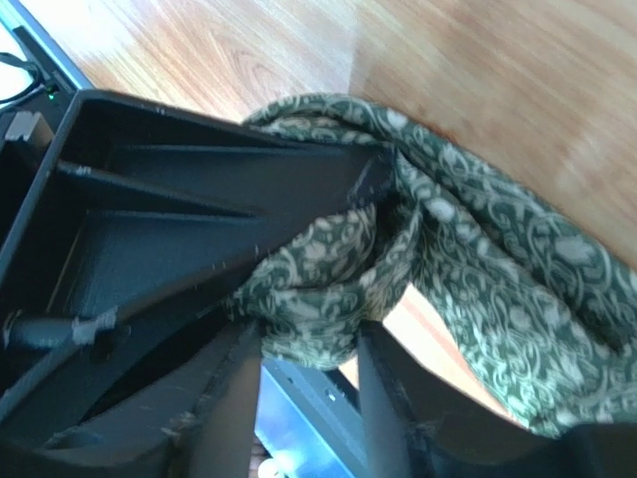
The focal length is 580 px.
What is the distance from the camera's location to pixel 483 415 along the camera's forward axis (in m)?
0.082

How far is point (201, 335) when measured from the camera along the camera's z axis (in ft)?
0.500

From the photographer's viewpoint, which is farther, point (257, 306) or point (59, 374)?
point (257, 306)

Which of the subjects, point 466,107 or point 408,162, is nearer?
point 466,107

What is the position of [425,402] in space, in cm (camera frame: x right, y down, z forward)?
(1.6, 2.5, 8.7)

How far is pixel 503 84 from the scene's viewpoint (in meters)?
0.113

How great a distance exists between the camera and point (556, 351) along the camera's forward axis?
128 mm

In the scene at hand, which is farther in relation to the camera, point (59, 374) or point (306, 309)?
point (306, 309)

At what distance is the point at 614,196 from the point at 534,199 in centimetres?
1.8

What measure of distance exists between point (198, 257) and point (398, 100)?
61 mm

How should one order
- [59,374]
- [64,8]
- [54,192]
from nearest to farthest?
[59,374]
[54,192]
[64,8]

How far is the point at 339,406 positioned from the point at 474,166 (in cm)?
26.7

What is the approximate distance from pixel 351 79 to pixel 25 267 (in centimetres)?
9.1

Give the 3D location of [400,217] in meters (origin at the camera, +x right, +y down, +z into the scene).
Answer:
(0.021, -0.005, 0.147)

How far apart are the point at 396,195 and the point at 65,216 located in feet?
0.261

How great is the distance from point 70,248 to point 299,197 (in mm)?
55

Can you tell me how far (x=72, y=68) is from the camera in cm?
46.8

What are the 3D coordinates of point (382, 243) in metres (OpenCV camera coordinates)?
(0.016, 0.001, 0.147)

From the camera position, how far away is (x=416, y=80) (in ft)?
0.439

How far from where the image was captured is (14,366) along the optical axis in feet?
0.380

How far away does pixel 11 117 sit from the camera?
0.475 feet

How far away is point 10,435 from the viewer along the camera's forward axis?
102 mm

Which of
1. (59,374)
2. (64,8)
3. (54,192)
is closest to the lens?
(59,374)
